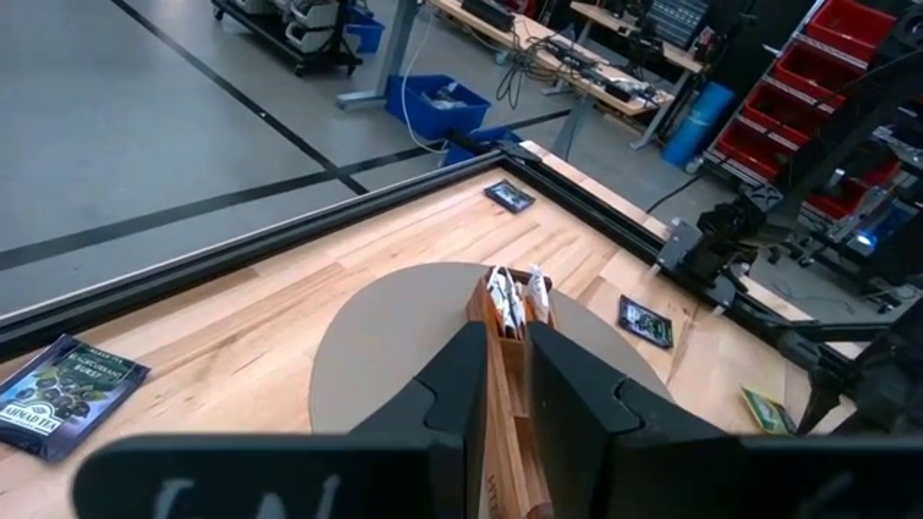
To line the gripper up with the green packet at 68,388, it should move 27.2cm left and 12.6cm down.
